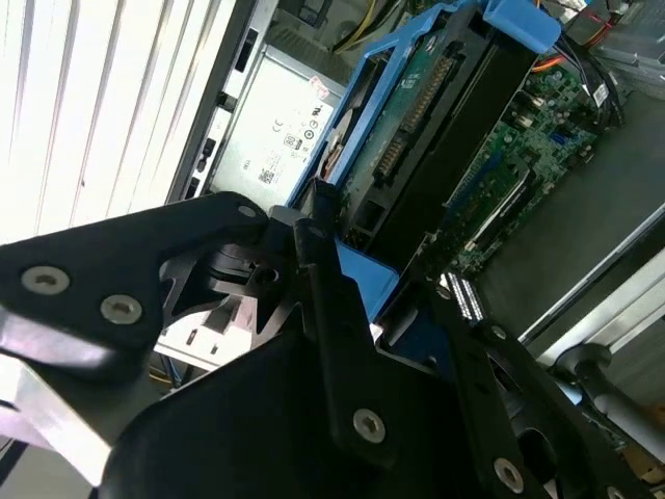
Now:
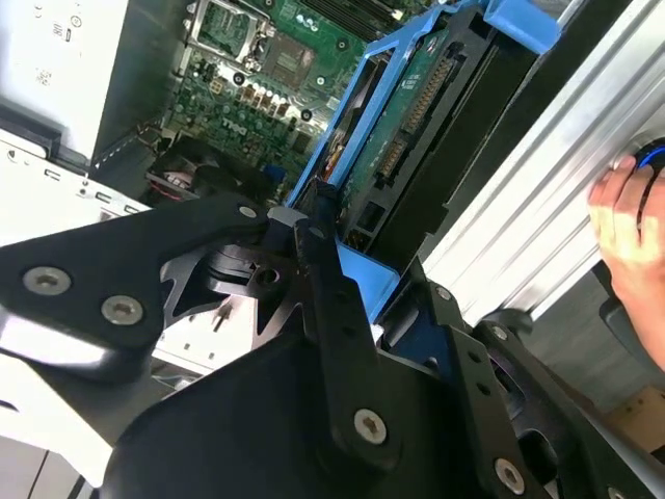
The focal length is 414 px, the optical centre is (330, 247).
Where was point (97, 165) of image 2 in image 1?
hidden
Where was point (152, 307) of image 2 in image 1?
on the gripper
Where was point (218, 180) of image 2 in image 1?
hidden
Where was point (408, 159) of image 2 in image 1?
moved
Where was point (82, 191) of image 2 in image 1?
hidden
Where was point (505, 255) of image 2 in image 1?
hidden
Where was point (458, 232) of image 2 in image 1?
hidden
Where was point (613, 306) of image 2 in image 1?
out of view
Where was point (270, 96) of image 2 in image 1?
hidden
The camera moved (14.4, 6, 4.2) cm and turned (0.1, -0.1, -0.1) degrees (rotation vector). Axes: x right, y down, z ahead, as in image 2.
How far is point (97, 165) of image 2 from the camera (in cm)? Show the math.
Same point in image 1: hidden, so can't triangulate
Estimated depth ≈ 31.7 cm
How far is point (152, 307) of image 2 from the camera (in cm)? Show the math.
Same point in image 1: it moves with the camera, so can't triangulate
Estimated depth ≈ 7.1 cm
